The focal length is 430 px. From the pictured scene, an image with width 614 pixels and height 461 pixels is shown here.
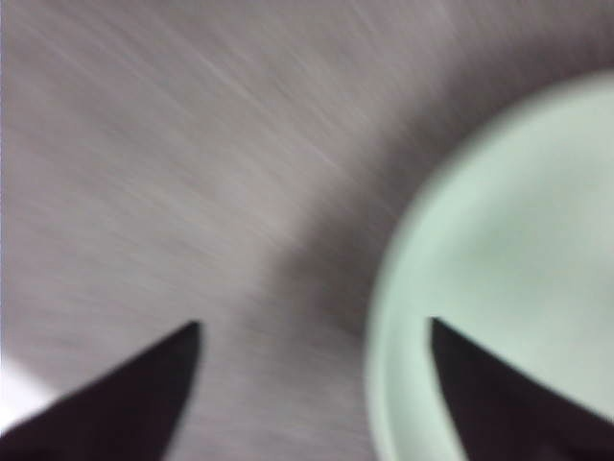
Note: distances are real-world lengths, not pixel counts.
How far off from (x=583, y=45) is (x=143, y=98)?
17.6cm

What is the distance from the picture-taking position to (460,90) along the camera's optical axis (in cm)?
17.2

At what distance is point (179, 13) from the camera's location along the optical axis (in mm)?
172

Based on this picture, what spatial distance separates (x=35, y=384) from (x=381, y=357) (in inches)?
5.67

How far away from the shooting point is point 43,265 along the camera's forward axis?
0.586ft

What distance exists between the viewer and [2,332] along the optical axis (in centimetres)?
18.0

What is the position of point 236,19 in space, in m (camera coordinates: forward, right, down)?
(0.172, -0.031, -0.083)

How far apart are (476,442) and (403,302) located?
71 millimetres

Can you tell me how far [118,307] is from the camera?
0.587 feet

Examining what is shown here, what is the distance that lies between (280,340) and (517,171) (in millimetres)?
113

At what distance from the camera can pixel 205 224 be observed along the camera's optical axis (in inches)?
6.96

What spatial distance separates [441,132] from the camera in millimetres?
173

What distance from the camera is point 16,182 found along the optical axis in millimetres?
177

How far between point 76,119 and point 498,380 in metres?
0.176

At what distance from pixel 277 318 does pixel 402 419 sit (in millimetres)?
61

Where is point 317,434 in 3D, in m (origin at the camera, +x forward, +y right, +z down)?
(0.179, 0.001, 0.084)

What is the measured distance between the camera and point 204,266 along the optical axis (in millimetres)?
178

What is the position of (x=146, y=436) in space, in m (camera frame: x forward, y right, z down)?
(0.088, -0.034, 0.042)
